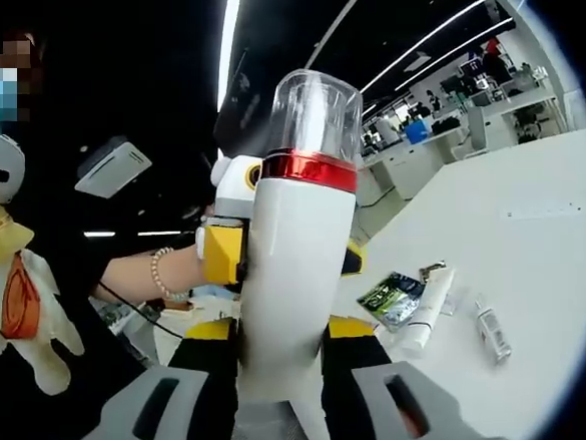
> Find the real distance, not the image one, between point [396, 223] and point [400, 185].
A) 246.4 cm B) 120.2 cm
A
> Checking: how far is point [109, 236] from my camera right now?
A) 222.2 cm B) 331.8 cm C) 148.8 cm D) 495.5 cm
B
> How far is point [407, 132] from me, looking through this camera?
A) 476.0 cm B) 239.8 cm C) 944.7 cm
B
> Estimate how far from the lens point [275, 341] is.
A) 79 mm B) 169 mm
A
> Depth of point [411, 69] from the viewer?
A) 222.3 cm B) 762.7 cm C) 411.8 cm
C
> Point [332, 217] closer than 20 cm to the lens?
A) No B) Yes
B
